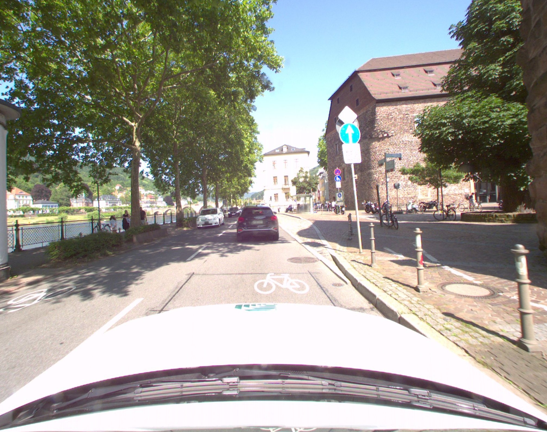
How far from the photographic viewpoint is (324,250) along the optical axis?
8.36 metres

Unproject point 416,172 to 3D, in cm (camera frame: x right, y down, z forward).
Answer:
(1398, -429, 2725)

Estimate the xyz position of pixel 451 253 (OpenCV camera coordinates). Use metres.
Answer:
(3.93, 0.82, 6.27)

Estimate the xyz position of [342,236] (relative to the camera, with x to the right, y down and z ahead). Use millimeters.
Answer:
(2682, 811, 10862)

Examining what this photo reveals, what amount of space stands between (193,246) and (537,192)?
955 centimetres

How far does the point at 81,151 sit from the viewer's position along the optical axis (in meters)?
15.5

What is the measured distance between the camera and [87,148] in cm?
1719

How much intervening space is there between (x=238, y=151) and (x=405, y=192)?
21942 millimetres

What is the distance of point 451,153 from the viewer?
48.2ft

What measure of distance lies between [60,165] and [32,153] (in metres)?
1.37

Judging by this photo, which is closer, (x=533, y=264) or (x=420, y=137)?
(x=533, y=264)

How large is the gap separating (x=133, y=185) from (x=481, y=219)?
18.1 m

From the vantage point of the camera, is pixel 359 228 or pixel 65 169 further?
pixel 65 169

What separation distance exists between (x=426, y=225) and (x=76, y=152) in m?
19.9

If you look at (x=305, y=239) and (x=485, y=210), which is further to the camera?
(x=485, y=210)

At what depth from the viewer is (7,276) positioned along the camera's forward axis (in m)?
6.02

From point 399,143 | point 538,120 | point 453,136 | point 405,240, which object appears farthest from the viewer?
point 399,143

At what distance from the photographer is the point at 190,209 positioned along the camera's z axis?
3750cm

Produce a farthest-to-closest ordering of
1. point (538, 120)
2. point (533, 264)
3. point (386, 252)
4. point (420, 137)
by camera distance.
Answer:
point (420, 137) > point (386, 252) > point (533, 264) > point (538, 120)

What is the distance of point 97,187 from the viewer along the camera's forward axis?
1506 centimetres

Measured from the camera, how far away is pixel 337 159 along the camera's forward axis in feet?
155

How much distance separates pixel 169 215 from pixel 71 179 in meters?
14.5

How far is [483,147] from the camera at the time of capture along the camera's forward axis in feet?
43.3
